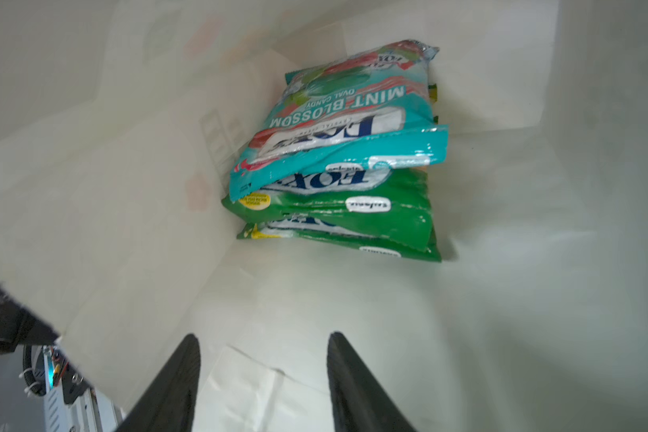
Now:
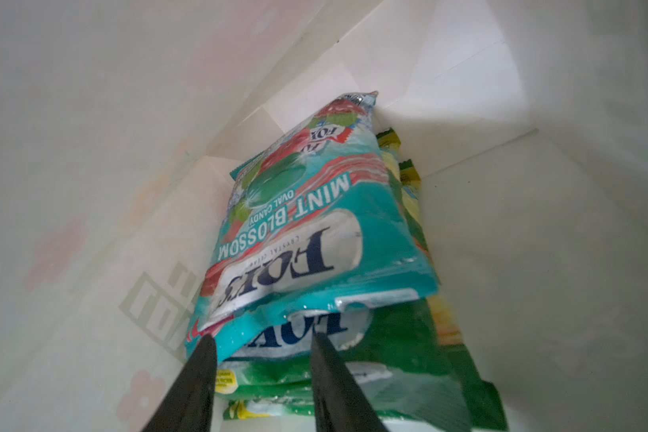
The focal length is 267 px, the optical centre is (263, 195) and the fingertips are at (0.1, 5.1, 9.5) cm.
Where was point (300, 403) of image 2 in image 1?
[309, 229]
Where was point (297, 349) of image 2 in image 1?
[324, 190]
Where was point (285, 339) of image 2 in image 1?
[313, 185]
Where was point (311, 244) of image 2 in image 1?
[364, 120]
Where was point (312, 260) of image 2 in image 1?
[362, 129]
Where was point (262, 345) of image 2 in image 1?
[294, 186]
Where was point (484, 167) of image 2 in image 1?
[489, 139]
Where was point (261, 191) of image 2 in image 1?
[322, 86]
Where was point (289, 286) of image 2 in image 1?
[336, 141]
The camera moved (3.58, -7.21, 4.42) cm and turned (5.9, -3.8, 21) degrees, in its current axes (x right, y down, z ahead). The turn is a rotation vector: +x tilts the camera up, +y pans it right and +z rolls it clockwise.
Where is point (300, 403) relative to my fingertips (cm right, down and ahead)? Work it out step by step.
Match in image 1: (309, 229)
Lens distortion: small
Without the rotation = (309, 229) rotated by (-5.9, 3.8, -21) degrees = (342, 235)
Parallax in y = 235 - 403 = -168 px
Pixels from centre = 235 - 195 = 40 px
Depth = (focal length × move down - pixels from centre × move ahead) / parallax = (267 × (-7.21) - 40 × 4.42) / (-168) = (-1925.07 - 176.8) / (-168) = -2101.87 / (-168) = 12.5 cm
Right of the camera ≈ 1.8 cm
Down from the camera ≈ 9.1 cm
Offset = (right, down, depth) - fingertips = (1.8, 9.1, 12.5) - (0.1, 5.1, 9.5) = (1.7, 4.0, 3.0) cm
Between the fingers? no
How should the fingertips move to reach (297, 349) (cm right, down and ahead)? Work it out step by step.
Match in image 1: (324, 190)
Lens distortion: small
Without the rotation = (324, 190) rotated by (-5.9, 3.8, -21) degrees = (342, 192)
Parallax in y = 192 - 349 = -157 px
Pixels from centre = 192 - 195 = -3 px
Depth = (focal length × move down - pixels from centre × move ahead) / parallax = (267 × (-7.21) - (-3) × 4.42) / (-157) = (-1925.07 - (-13.26)) / (-157) = -1911.81 / (-157) = 12.2 cm
Right of the camera ≈ 1.6 cm
Down from the camera ≈ 6.6 cm
Offset = (right, down, depth) - fingertips = (1.6, 6.6, 12.2) - (0.1, 5.1, 9.5) = (1.5, 1.5, 2.7) cm
Between the fingers? no
